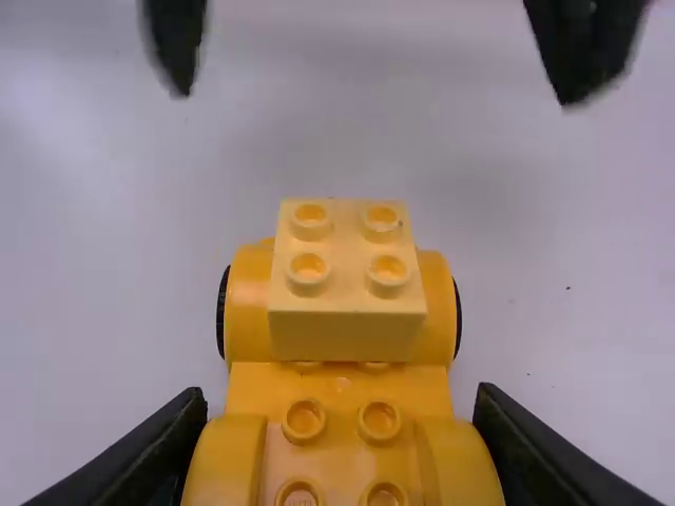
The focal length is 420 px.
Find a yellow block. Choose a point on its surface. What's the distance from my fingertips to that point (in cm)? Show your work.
Where the fingertips would meet: pixel (341, 409), depth ≈ 9.5 cm
Yellow block: pixel (345, 285), depth ≈ 8.7 cm
Forward = object depth − fingertip depth = 8.7 − 9.5 = -0.8 cm
Right of the fingertips ≈ 0.1 cm
Down from the fingertips ≈ -2.9 cm
Distance = √(forward² + right² + down²) = √((-0.8)² + 0.1² + (-2.9)²) = 3.0 cm
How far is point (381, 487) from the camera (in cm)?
8.0
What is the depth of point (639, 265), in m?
0.155
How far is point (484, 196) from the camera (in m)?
0.176
